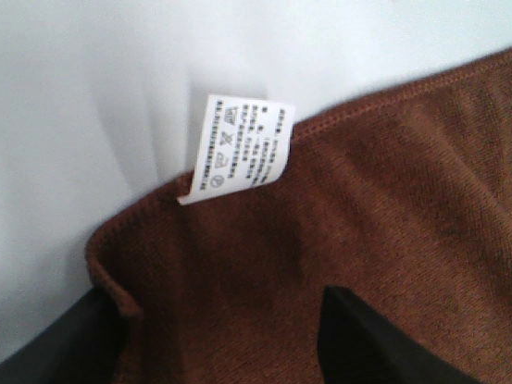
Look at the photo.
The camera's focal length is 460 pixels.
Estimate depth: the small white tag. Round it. Roughly 11 cm
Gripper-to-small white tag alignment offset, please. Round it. 1 cm to the right, 4 cm up
